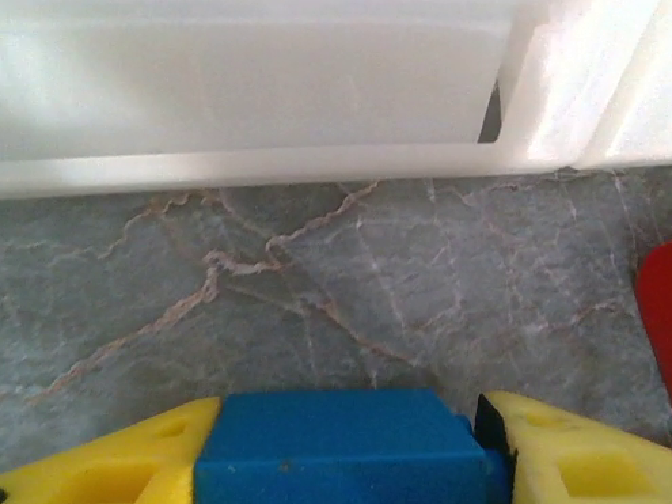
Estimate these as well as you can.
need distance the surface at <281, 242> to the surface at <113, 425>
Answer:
4.7 cm
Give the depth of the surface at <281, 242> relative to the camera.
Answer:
10.6 cm
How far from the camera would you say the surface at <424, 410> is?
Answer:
8.9 cm
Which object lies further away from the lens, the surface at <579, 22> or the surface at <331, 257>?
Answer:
The surface at <331, 257>
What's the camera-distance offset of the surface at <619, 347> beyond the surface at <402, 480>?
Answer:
4.4 cm
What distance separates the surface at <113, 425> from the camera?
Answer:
10.3 cm
